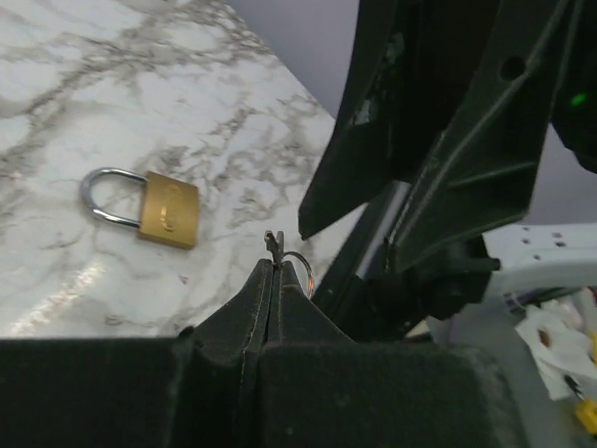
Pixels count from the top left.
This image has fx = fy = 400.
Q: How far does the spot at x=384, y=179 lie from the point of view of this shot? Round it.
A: Approximately 19 cm
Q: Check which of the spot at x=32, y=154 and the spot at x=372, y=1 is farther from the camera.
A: The spot at x=32, y=154
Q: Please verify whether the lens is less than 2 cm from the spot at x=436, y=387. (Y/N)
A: N
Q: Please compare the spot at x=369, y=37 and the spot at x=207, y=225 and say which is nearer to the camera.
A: The spot at x=369, y=37
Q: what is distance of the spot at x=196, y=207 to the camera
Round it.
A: Approximately 37 cm
